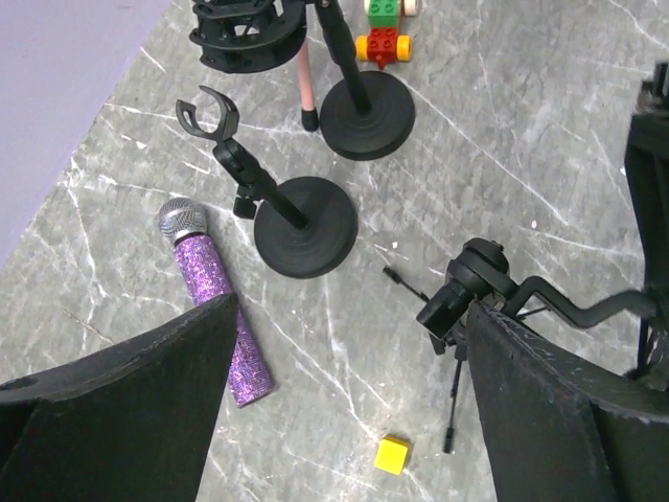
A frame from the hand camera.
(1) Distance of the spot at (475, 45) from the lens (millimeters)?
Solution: Approx. 513 mm.
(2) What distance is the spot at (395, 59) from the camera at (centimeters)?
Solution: Approx. 52.4 cm.
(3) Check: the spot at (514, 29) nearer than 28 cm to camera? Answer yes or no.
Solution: No.
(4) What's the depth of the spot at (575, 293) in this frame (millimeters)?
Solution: Approx. 415 mm.
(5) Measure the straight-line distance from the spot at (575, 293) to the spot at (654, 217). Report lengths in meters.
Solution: Approx. 0.286 m.
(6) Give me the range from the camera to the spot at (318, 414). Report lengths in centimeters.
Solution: Approx. 45.0 cm.
